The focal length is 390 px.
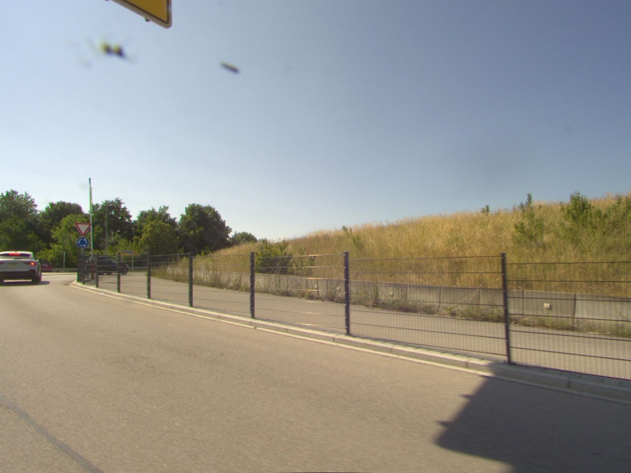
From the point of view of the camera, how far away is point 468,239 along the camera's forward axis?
16.4 m

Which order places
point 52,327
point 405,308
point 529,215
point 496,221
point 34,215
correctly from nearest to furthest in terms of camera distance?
point 52,327
point 405,308
point 529,215
point 496,221
point 34,215

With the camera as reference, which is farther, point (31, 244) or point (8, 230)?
point (8, 230)

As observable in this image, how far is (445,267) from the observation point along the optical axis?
14282 millimetres

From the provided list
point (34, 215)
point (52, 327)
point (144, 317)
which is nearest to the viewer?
point (52, 327)

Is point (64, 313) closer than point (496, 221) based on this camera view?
Yes

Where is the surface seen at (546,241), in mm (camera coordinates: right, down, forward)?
(7574, 171, 12534)

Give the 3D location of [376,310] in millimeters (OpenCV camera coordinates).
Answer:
(1714, 1992, 10823)

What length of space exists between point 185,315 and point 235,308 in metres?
1.63

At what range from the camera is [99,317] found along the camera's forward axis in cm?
864

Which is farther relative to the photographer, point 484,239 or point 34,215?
point 34,215

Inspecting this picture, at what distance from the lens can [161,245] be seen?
215ft

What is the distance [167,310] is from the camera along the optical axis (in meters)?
9.70

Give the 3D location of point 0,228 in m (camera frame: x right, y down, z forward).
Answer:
(-49.07, -1.22, 61.27)

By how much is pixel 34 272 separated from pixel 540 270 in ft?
71.1

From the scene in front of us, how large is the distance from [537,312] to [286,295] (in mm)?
8147

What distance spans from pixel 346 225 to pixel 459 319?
62.5 ft

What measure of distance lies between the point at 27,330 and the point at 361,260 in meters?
13.4

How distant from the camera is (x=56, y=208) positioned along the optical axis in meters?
77.5

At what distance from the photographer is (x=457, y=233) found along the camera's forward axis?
1731 cm

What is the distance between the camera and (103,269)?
14.6 m

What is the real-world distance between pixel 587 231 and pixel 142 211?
260 feet

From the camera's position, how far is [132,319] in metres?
8.37
